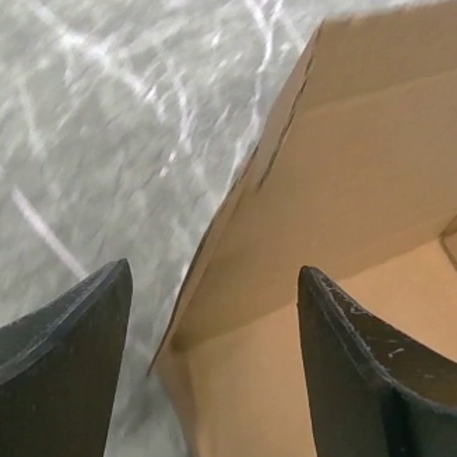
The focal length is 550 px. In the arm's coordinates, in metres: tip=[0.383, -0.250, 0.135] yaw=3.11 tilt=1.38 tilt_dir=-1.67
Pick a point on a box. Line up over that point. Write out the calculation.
Box: pixel (414, 115)
Where the gripper would land: (133, 365)
Offset right in the picture ≈ 0.053 m
Offset up in the picture ≈ 0.051 m
Picture right, in the arm's axes = (cos(yaw), sin(yaw)) = (cos(3.11), sin(3.11)) = (-1.000, 0.032)
Picture up, in the arm's axes = (-sin(yaw), cos(yaw)) = (-0.032, -1.000)
Move = offset right × picture right + offset up × picture up = 0.053 × (-1.000, 0.032) + 0.051 × (-0.032, -1.000) = (-0.055, -0.049) m
New position = tip + move = (0.383, -0.250) + (-0.055, -0.049) = (0.328, -0.299) m
Distance to move = √((-0.055)² + (-0.049)²) = 0.074 m
Lined up already (within 0.02 m)? 0.074 ≥ 0.02, so no
